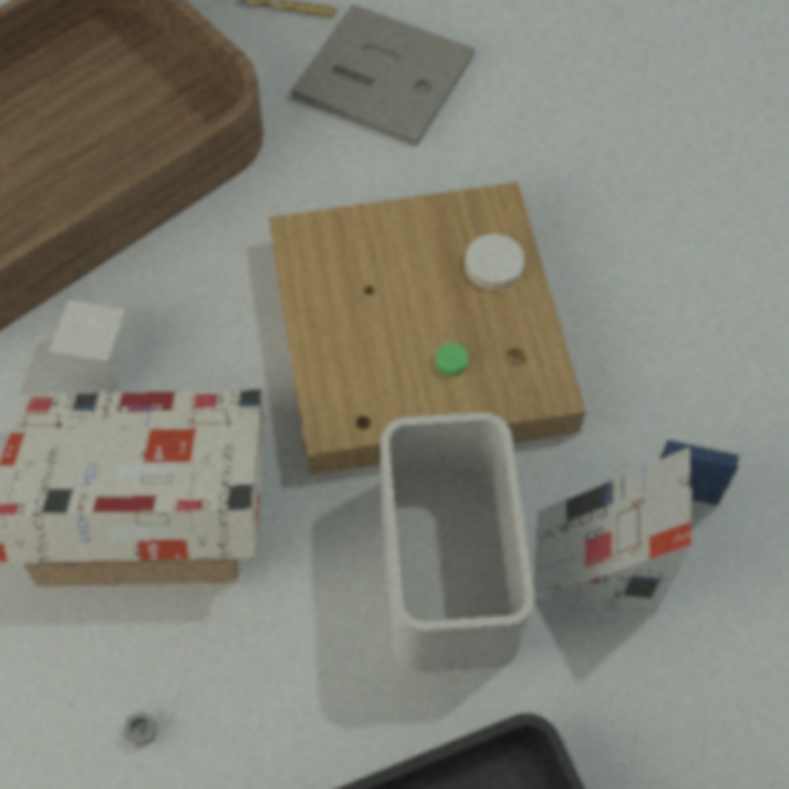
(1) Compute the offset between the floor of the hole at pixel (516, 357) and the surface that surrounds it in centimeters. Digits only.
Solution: 0.6
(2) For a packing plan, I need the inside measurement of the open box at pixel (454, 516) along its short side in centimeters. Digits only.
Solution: 6.5
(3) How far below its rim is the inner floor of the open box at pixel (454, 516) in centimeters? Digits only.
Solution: 6.8
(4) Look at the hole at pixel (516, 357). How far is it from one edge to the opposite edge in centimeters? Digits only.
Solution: 1.3
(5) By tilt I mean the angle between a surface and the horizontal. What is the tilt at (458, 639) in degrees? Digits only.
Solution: 90
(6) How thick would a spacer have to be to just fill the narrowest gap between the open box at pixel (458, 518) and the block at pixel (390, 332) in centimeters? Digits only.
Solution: 0.8
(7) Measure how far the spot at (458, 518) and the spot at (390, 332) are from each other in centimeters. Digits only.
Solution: 12.4
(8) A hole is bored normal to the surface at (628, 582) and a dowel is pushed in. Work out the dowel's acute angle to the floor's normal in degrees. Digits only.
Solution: 90
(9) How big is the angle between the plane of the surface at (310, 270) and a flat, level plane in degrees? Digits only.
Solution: 0
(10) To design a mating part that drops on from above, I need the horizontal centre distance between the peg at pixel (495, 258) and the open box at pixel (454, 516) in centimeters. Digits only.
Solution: 19.7
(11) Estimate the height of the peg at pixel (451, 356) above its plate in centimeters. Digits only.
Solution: 0.7
